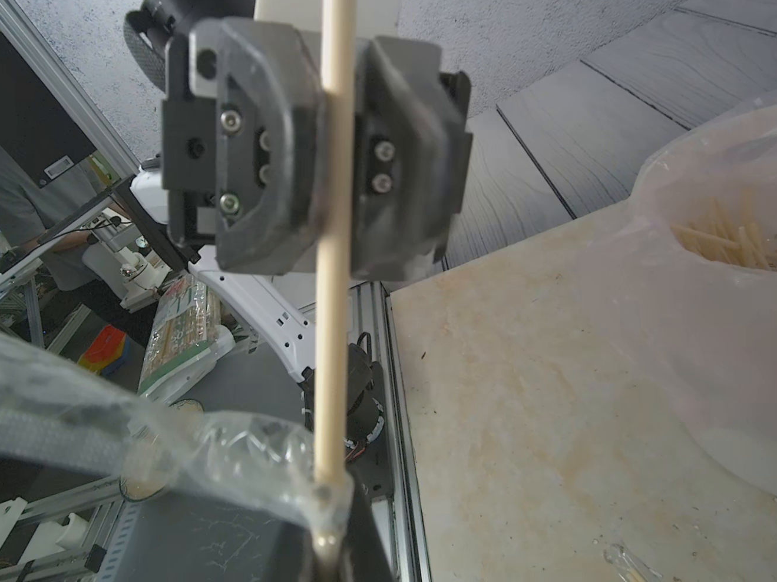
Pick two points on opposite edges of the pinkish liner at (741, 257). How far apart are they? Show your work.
Physical size ≈ 28.4 cm
Opposite edges: (741, 105), (741, 478)
Size in pixels = 478 − 105 = 373 px
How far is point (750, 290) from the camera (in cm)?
22.0
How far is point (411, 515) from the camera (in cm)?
44.8
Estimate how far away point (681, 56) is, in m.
0.559
